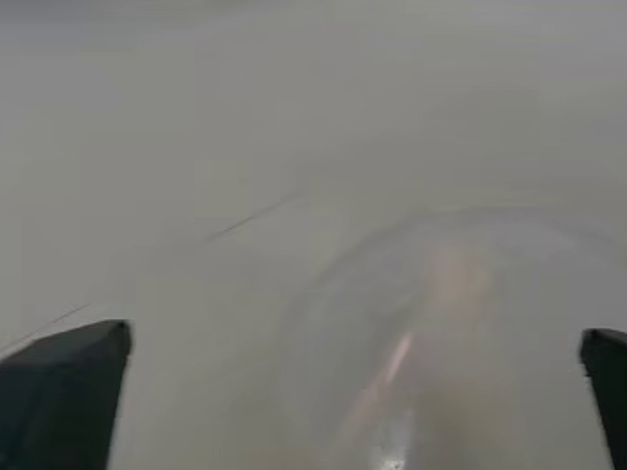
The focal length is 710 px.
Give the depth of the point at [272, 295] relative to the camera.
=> Approximately 15.6 cm.
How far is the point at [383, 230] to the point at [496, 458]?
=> Approximately 6.4 cm.
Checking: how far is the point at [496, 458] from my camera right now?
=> Approximately 12.3 cm.
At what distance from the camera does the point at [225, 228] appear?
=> Approximately 17.5 cm.
